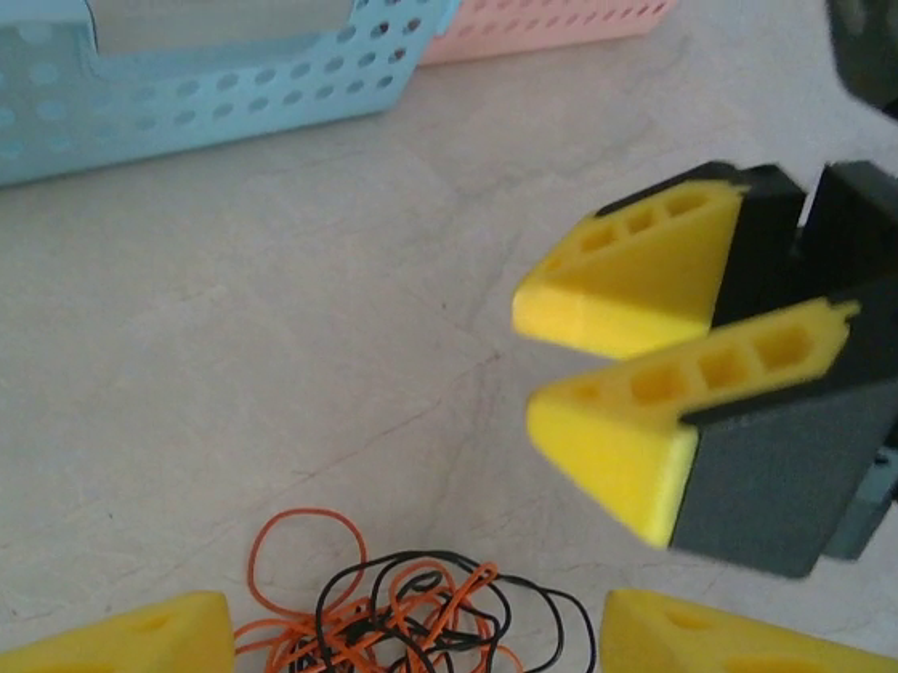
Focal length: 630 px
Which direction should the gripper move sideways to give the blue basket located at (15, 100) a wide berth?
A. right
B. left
A.
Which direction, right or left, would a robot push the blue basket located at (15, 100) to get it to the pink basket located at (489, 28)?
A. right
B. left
A.
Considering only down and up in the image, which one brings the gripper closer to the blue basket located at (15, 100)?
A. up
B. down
A.
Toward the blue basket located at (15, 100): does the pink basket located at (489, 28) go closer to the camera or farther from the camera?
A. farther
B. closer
B.
